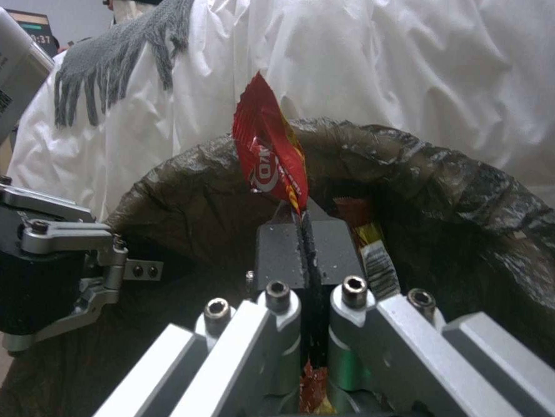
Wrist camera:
The surface at [108, 43] is how far from the camera in inches? -> about 22.8 inches
depth check: the red snack packet @ [269, 157] vs the surface at [530, 33], which is farther -> the surface at [530, 33]
farther from camera: the surface at [194, 54] or the surface at [389, 10]? -> the surface at [194, 54]
The red snack packet @ [269, 157] from the surface at [194, 54], distance in inches? -> about 14.5 inches
depth from camera for the surface at [472, 79]
(Unit: inches) -> about 12.2 inches
Give me the direct distance from the surface at [108, 43] to the surface at [389, 10]. (Unit: inches) -> about 20.6 inches
Give me the range from the camera to the surface at [340, 4]. (Unit: inches) -> about 13.4 inches
Depth estimate for the surface at [373, 69], please. (Unit: inches) -> about 13.3 inches
